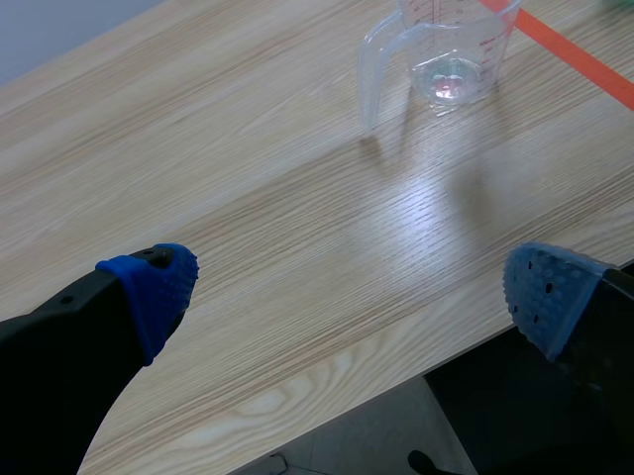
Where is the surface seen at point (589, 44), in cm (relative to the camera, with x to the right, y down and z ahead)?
(23.4, -17.5, 33.4)

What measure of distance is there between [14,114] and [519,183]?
1.975ft

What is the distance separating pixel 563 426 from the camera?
39.8 cm

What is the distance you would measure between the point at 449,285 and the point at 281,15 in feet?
1.263

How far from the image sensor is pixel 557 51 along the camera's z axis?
339 mm

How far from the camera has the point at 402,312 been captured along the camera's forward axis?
268mm

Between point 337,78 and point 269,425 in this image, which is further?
point 337,78

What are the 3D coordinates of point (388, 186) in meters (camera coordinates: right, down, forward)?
(0.056, -0.048, 0.317)

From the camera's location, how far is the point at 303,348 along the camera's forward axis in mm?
273

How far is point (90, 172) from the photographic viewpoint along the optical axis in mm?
413

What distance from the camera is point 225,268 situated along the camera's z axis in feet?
1.043

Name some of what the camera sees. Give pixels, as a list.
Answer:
- clear cup (446, 48)

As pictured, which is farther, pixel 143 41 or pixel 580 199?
pixel 143 41

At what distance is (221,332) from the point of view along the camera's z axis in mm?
293

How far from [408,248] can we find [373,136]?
11.6cm

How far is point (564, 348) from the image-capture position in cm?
8.5

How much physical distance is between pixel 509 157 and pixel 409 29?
0.123m

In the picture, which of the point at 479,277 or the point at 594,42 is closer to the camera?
the point at 479,277
